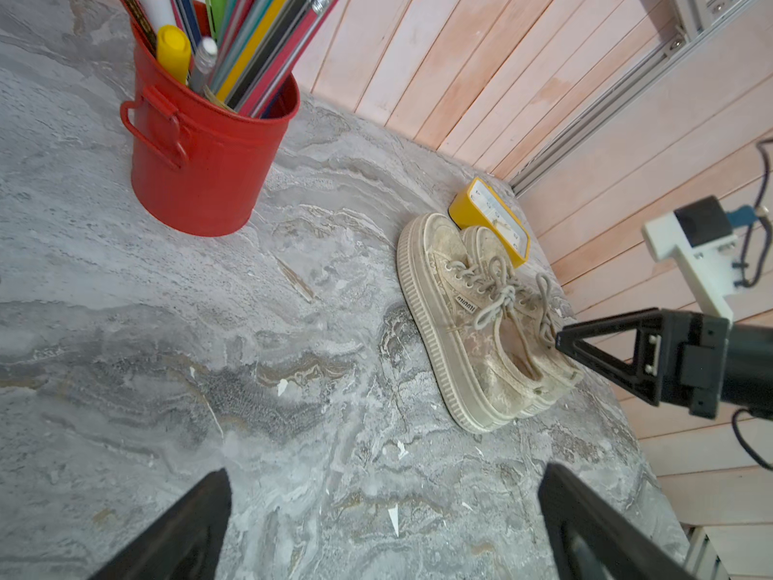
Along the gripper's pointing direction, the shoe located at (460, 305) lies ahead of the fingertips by twenty-five centimetres.
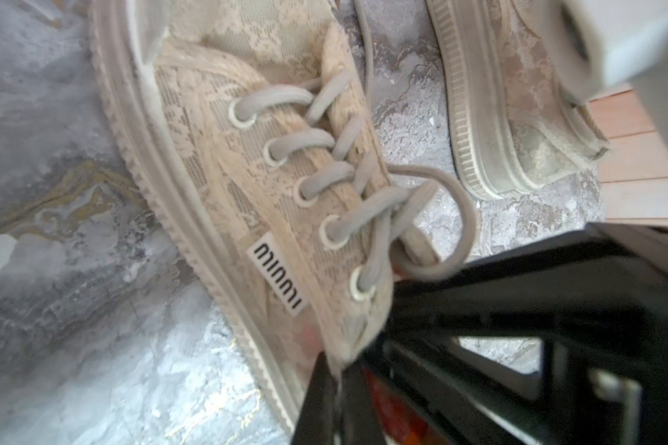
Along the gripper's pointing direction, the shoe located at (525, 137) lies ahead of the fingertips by thirteen centimetres.
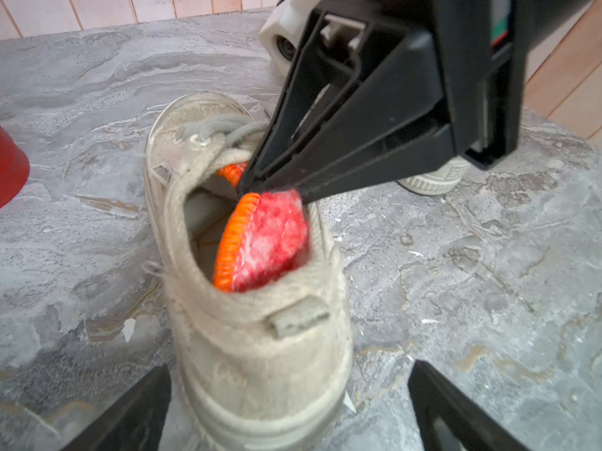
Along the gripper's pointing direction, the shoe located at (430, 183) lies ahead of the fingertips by seventeen centimetres.
